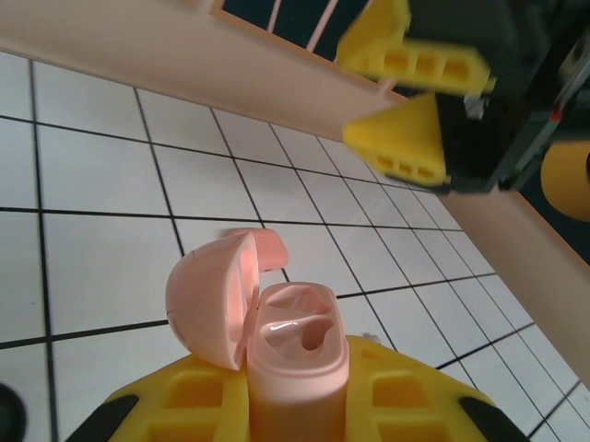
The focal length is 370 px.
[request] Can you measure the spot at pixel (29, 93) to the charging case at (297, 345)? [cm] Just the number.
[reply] 38.1
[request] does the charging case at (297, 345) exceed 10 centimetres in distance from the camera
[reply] no
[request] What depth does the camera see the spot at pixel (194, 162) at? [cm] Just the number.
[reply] 39.8
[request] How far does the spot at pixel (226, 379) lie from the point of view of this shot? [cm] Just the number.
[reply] 6.8
